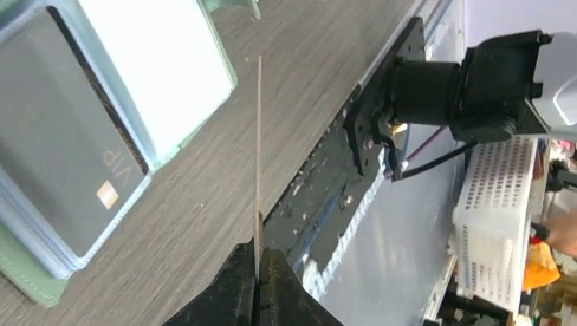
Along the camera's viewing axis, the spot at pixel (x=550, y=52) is 0.426 m out.
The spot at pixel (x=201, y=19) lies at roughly 0.254 m from the camera.
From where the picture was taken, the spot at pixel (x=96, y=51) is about 0.207 m away.
